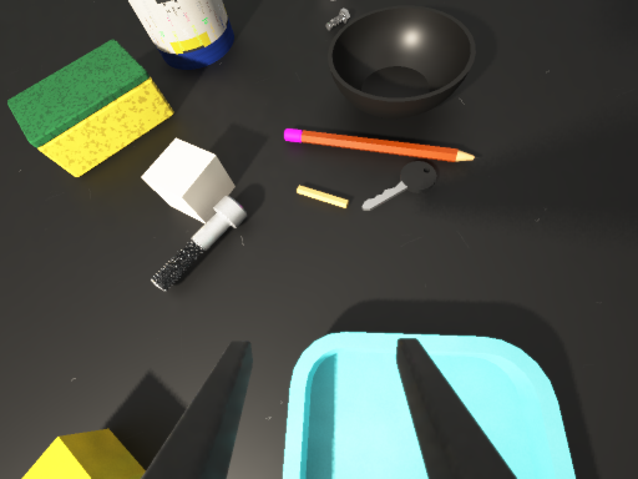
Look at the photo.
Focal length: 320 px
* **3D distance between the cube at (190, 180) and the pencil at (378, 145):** 4.8in
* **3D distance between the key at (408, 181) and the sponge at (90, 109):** 8.6in
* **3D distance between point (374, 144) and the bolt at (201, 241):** 5.0in
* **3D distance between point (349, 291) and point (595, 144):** 7.2in
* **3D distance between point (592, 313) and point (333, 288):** 5.2in
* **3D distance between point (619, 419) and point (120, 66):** 14.0in
